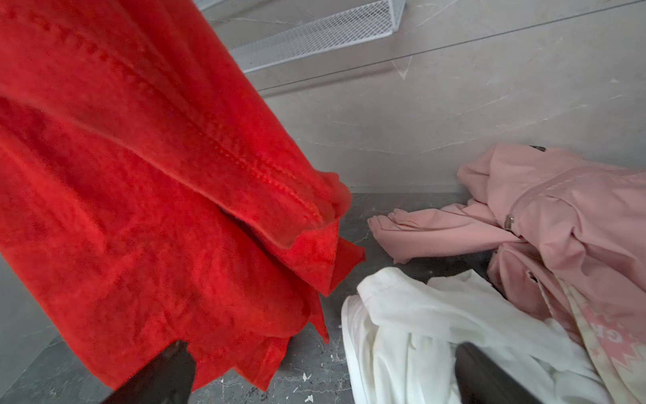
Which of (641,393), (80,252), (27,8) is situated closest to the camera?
(27,8)

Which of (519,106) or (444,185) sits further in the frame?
(444,185)

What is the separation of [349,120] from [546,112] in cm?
29.1

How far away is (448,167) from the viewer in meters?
0.478

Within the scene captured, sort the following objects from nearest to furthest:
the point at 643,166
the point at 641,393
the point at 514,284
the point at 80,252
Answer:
the point at 80,252 < the point at 641,393 < the point at 514,284 < the point at 643,166

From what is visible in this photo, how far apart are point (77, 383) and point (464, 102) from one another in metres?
0.778

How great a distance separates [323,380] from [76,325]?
0.895 ft

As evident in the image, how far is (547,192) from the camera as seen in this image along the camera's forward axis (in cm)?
28.1

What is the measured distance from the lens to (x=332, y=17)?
388 millimetres

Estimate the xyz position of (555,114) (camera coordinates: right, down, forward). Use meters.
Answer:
(0.318, -0.112, 0.363)

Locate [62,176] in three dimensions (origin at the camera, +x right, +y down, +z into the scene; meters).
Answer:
(-0.139, -0.013, 0.144)

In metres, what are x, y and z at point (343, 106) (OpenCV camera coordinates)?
(0.037, -0.160, 0.480)

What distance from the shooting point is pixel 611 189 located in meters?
0.255

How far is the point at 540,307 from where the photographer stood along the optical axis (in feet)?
0.880

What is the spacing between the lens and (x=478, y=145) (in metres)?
0.433

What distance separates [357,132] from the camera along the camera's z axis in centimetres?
50.5

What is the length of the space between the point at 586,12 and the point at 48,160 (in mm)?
487

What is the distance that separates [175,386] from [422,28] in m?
0.426

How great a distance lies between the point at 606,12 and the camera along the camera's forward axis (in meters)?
0.284

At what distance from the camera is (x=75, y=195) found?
150 millimetres

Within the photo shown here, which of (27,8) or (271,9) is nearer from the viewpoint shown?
(27,8)

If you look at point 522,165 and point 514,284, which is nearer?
point 514,284

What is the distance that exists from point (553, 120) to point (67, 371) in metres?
0.894
